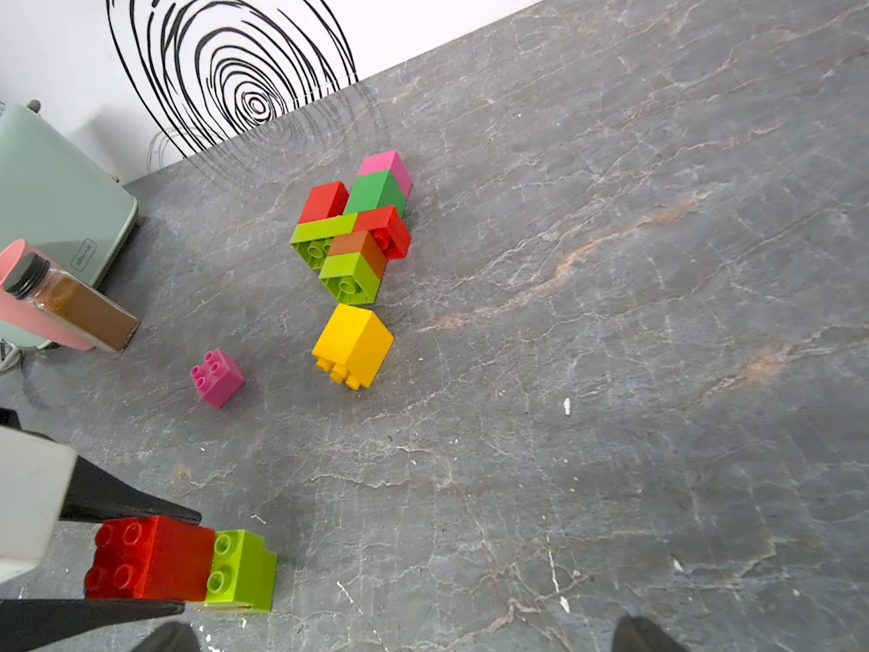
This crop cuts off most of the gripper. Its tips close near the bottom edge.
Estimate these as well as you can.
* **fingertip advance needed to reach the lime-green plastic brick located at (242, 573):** 4.1 inches
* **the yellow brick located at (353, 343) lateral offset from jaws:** 1.4 inches left
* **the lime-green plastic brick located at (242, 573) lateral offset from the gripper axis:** 3.4 inches left
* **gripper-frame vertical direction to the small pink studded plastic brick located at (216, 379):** down
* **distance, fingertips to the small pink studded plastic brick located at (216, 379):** 11.9 inches
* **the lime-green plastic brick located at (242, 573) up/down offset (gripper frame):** 3.8 inches down
